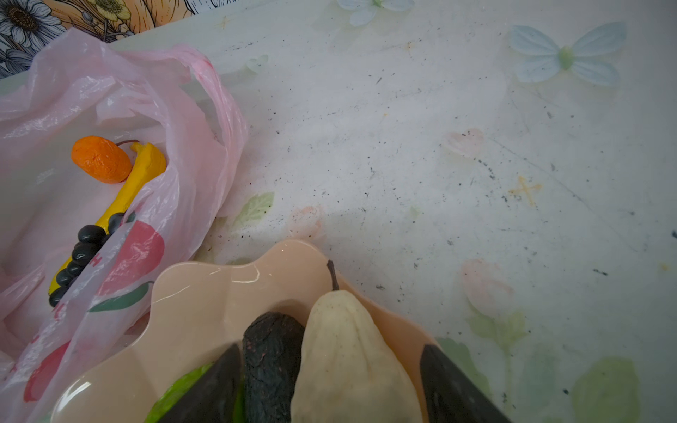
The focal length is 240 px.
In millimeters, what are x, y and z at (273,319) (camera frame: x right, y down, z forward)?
(-39, 61, 162)

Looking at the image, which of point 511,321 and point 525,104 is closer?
point 511,321

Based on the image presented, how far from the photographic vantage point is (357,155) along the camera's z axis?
25.3 cm

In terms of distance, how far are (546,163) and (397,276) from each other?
16.3 centimetres

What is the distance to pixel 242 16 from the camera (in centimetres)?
39.6

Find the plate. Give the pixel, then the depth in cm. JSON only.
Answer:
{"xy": [205, 304], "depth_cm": 18.1}

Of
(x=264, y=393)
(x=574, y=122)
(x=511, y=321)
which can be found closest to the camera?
(x=264, y=393)

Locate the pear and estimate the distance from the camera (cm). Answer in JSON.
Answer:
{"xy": [351, 369], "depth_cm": 11.1}

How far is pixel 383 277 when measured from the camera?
0.670 feet

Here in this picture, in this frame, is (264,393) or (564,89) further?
(564,89)

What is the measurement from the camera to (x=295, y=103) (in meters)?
0.298

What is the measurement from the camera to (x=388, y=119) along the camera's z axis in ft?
0.857

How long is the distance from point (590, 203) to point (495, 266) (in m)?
0.092

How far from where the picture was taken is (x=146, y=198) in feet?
0.639

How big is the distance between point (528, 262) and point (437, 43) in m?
0.254

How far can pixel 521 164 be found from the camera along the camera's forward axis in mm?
215

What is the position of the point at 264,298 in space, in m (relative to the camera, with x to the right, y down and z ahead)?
(-0.051, 0.053, 0.182)

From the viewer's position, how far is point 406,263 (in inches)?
8.04

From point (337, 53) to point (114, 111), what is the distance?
0.265m
